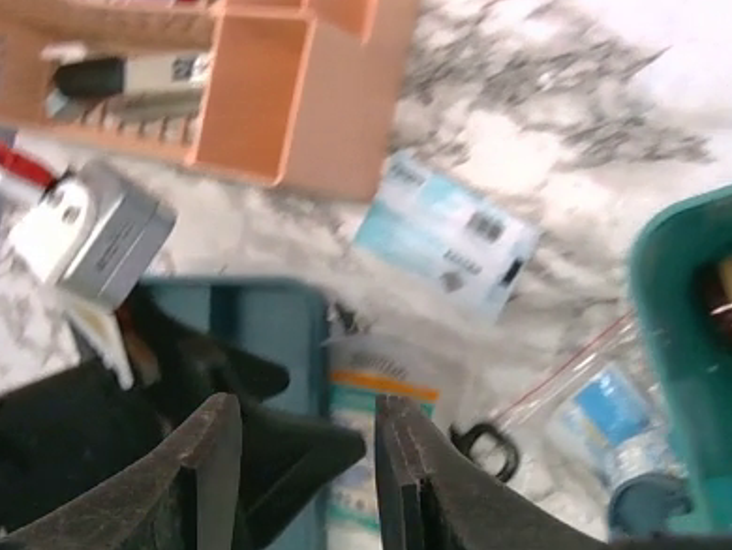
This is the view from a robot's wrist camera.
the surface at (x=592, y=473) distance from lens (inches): 14.2
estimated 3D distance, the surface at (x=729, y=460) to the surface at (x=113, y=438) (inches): 9.2
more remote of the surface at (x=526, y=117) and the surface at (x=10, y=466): surface at (x=526, y=117)
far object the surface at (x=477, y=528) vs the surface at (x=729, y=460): surface at (x=729, y=460)
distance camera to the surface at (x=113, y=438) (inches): 10.7
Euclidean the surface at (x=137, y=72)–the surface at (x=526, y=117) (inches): 9.8
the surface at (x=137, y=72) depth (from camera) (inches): 18.8
